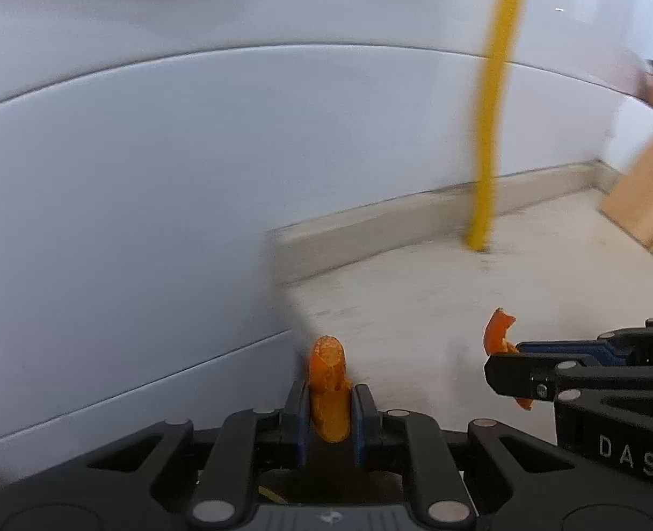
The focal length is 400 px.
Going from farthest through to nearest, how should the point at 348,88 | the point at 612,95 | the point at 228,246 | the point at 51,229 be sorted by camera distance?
1. the point at 612,95
2. the point at 228,246
3. the point at 348,88
4. the point at 51,229

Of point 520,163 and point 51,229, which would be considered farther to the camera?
point 520,163

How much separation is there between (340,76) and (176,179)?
0.383 ft

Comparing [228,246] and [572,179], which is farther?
[572,179]

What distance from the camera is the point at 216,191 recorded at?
235 mm

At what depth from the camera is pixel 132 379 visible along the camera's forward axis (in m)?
0.287

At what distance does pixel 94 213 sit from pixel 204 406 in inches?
9.18

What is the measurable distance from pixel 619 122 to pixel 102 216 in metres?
0.675

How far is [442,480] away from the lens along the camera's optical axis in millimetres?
62

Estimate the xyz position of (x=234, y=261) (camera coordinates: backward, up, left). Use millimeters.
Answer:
(-276, 3, 64)

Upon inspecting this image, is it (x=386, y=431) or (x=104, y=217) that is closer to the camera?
(x=386, y=431)

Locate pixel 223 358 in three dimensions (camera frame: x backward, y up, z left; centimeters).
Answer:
(-33.3, -8.0, 9.0)

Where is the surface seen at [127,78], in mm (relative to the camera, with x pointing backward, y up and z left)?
(-164, 93, 97)

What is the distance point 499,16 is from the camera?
0.813 ft

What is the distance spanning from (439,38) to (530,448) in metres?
0.268

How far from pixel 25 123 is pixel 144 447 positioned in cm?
16.8

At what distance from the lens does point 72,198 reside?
183mm

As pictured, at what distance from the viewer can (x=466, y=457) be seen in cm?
8.2

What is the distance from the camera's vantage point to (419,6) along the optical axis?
0.722 feet

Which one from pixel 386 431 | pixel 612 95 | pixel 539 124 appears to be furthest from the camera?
pixel 612 95

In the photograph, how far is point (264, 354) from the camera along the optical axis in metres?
0.361

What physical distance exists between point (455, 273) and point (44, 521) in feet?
1.064

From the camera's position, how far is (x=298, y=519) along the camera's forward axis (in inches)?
2.12
